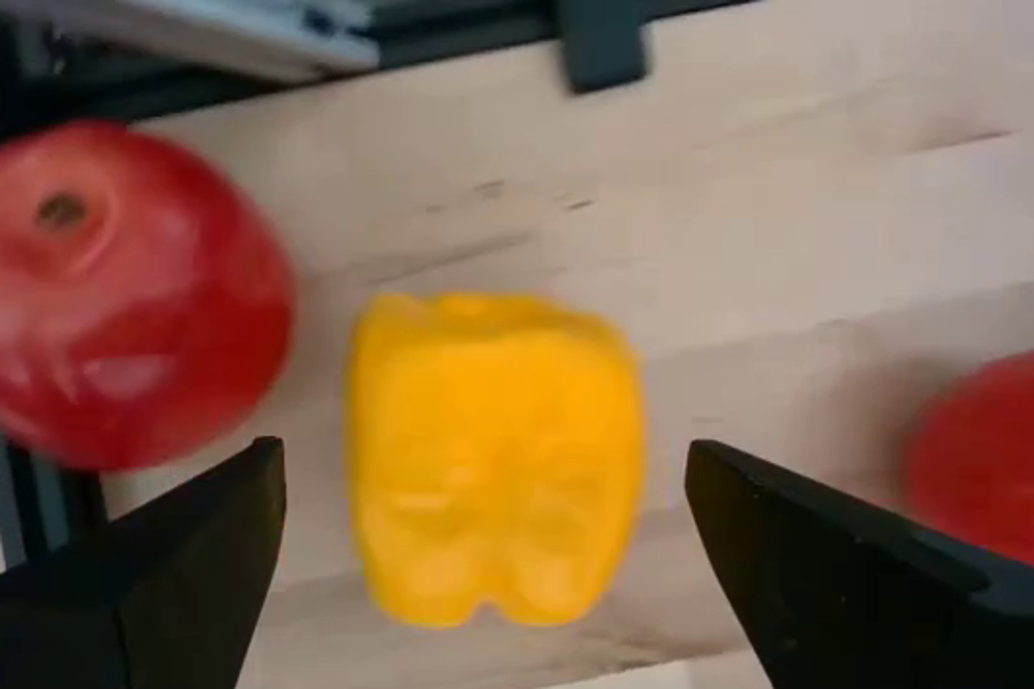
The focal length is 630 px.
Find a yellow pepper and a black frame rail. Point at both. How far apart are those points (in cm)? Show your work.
Yellow pepper: at (491, 458), depth: about 13.6 cm
Black frame rail: at (55, 80), depth: about 20.0 cm
Offset across the image: about 17.3 cm
Depth offset = 20.0 - 13.6 = 6.4 cm
Total distance = sqrt(offset across the image^2 + depth offset^2) = sqrt(17.3^2 + 6.4^2) = 18.4 cm
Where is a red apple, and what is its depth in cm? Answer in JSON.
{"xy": [102, 292], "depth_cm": 13.0}
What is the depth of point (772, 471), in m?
0.089
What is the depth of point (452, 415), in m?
0.136
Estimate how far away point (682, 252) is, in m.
0.198
